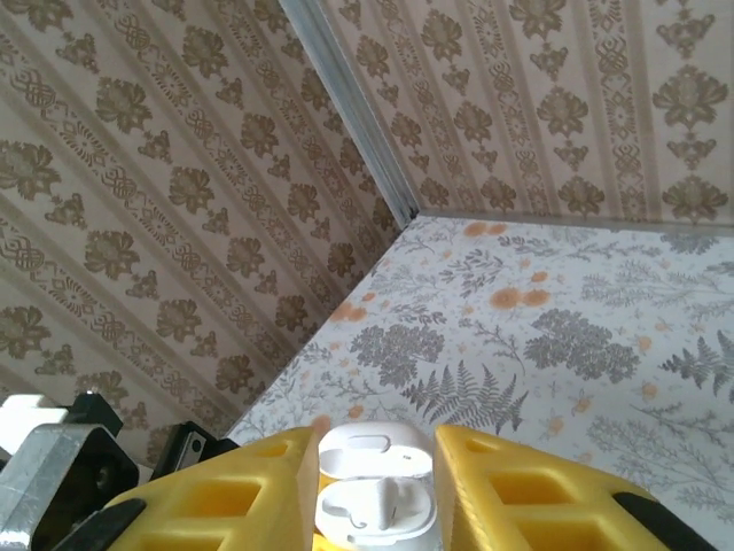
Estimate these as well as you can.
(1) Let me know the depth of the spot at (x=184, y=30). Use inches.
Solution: 24.3in
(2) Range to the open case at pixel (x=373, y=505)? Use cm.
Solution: 15.0cm
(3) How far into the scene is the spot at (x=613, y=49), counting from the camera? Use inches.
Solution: 19.6in
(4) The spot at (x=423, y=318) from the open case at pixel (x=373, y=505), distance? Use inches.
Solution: 20.3in
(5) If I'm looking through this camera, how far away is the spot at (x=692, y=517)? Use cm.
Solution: 34.9cm
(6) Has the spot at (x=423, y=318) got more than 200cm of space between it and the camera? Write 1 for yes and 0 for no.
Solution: 0
